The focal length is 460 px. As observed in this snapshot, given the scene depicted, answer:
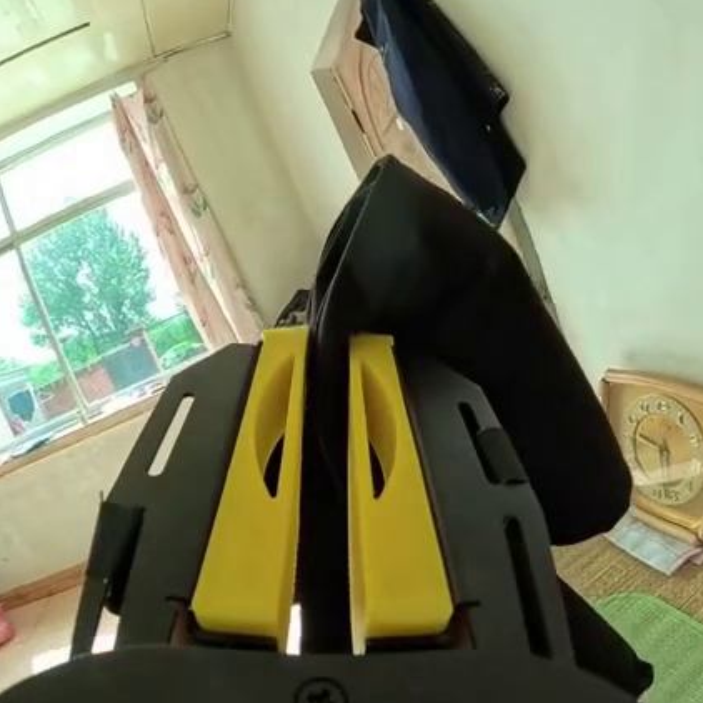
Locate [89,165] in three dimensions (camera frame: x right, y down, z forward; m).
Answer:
(-1.793, -1.277, 2.741)

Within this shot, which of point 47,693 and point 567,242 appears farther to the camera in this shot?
point 567,242

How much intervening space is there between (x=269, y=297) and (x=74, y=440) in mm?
1790

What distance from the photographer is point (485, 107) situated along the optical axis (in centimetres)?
96.1

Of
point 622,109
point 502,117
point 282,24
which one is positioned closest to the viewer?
point 622,109

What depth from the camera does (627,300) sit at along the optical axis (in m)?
0.906

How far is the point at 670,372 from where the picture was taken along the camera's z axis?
866mm

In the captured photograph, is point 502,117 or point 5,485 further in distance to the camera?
point 5,485

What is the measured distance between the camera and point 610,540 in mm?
887

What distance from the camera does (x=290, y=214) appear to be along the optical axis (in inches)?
116.04

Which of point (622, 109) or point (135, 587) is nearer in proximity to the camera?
point (135, 587)

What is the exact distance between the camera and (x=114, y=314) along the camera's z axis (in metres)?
3.028

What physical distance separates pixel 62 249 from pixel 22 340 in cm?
72.9

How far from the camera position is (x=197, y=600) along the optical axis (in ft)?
0.196

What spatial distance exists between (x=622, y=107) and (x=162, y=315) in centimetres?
306.6

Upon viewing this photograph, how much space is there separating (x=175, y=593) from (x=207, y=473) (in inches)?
0.88

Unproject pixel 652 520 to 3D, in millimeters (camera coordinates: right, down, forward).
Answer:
(652, 363, 856)

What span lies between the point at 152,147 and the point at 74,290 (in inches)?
45.58

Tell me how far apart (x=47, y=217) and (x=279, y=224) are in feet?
5.399

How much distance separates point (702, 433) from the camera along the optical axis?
78.2cm

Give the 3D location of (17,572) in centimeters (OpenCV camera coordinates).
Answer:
(-269.6, 182.6, 295.8)

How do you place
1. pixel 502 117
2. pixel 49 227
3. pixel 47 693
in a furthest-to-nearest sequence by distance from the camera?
1. pixel 49 227
2. pixel 502 117
3. pixel 47 693

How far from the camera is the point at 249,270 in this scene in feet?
9.658
